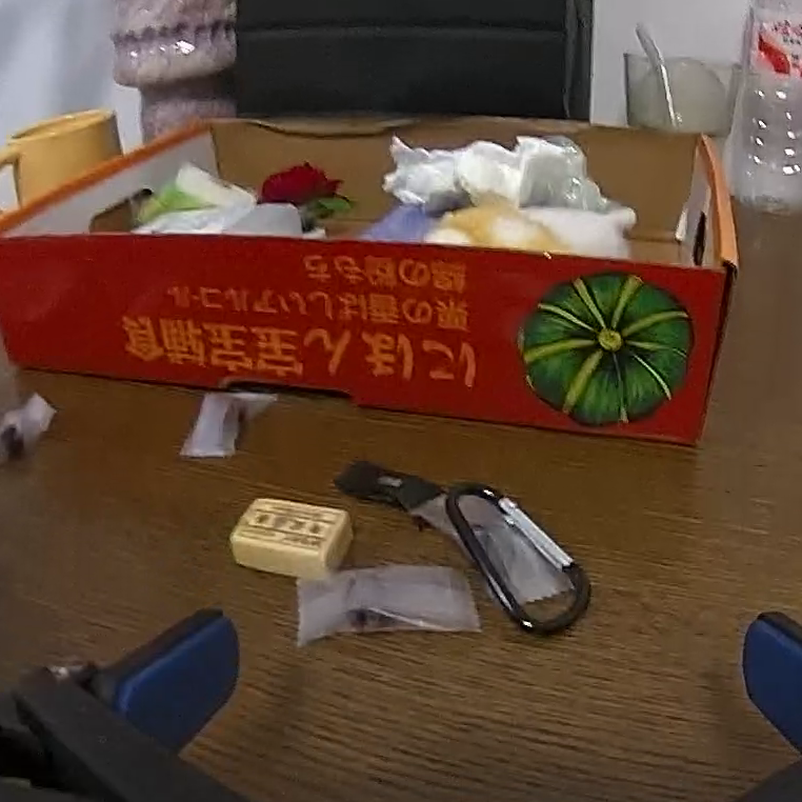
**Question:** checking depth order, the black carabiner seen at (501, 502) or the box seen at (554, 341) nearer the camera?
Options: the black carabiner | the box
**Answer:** the black carabiner

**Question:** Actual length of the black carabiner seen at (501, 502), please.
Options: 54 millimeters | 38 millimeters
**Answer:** 54 millimeters

